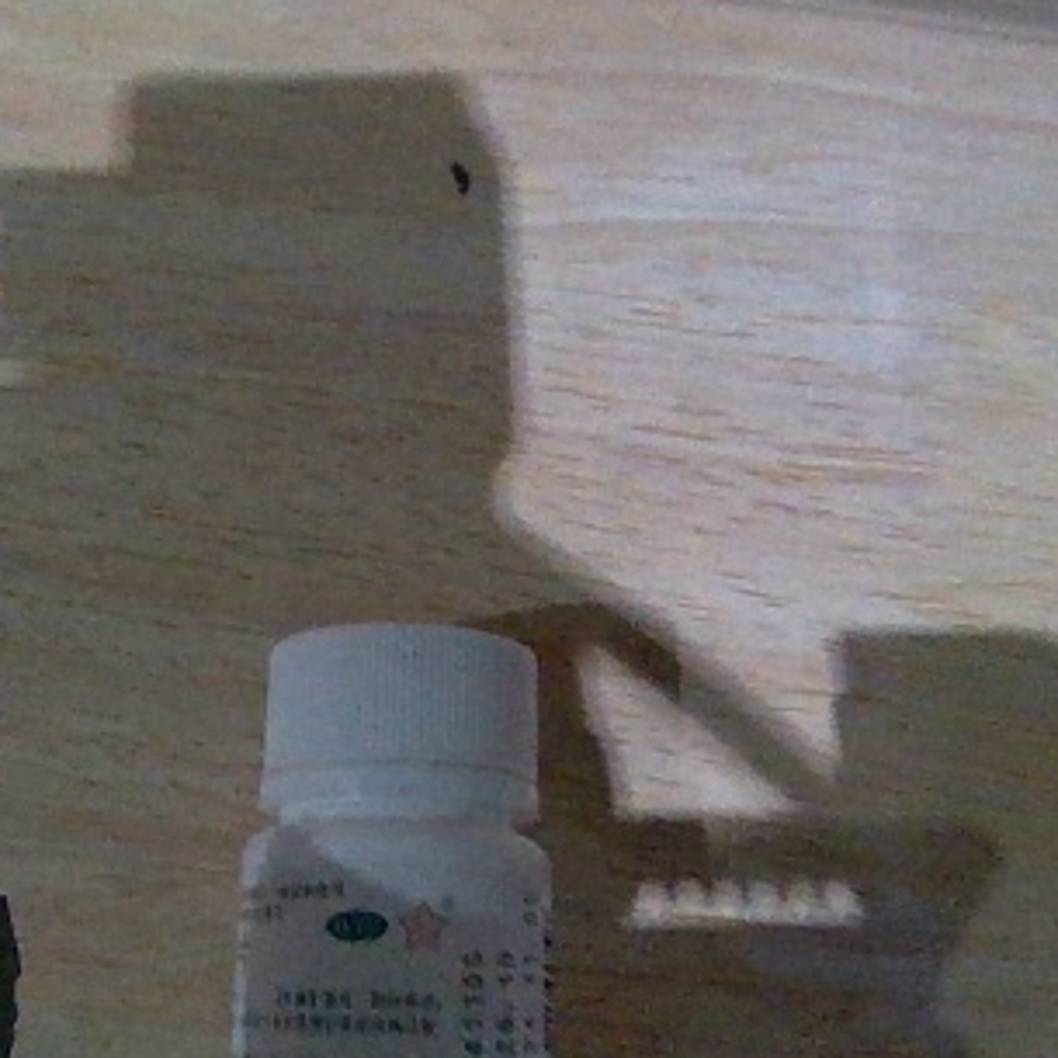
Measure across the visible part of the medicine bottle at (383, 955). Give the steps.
Real span ≈ 2.8 cm
Opposite edges: (237, 955), (546, 955)
Span in pixels = 546 − 237 = 309 px
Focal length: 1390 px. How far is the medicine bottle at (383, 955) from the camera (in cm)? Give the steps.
Depth = focal length × real span ÷ span in pixels = 1390 × 2.8 ÷ 309 = 12.6 cm
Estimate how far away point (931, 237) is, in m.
0.170
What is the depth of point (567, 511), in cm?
16.0
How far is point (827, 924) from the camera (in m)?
0.147
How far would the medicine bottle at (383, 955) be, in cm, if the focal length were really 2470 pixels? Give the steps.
Depth = focal length × real span ÷ span in pixels = 2470 × 2.8 ÷ 309 = 22.4 cm
